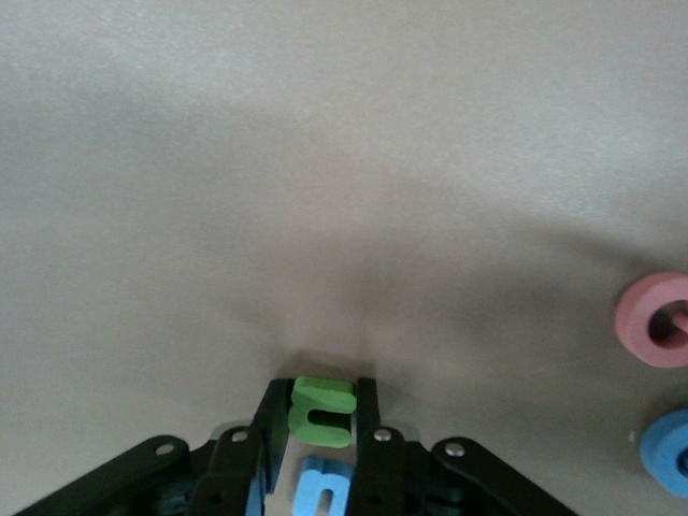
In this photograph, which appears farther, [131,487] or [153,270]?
[153,270]

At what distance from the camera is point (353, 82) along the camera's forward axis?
0.437 feet

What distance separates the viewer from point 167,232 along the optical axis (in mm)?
145

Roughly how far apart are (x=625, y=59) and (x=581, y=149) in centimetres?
2.9

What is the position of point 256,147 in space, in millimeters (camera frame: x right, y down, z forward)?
(-30, -38, 138)

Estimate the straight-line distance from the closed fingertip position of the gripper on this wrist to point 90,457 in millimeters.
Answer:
93

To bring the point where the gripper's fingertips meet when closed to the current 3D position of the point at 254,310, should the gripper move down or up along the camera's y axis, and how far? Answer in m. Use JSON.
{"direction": "up", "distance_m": 0.045}

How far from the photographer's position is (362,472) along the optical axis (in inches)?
3.77

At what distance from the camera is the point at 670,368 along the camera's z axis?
0.15 meters

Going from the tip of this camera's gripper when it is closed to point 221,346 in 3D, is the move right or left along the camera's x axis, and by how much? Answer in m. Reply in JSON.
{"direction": "left", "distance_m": 0.036}

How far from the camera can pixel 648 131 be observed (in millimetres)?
135

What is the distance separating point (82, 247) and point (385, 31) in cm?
12.6

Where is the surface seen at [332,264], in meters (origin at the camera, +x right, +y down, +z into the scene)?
(-0.005, 0.001, 0.146)

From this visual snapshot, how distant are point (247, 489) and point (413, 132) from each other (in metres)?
0.11

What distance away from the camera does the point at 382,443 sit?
11.5 centimetres

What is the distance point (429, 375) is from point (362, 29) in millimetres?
120

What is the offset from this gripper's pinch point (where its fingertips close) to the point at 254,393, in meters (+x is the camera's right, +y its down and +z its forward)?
(-0.025, -0.013, -0.007)

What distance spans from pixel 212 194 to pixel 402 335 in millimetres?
83

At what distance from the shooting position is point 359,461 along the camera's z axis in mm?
104

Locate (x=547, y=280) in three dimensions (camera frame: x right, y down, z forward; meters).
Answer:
(0.070, 0.006, 0.146)

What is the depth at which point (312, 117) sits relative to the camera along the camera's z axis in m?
0.14

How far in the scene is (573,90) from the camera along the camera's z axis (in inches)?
5.22

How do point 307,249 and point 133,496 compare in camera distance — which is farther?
point 307,249

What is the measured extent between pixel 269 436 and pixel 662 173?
6.03 inches

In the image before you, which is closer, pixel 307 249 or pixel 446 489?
pixel 446 489
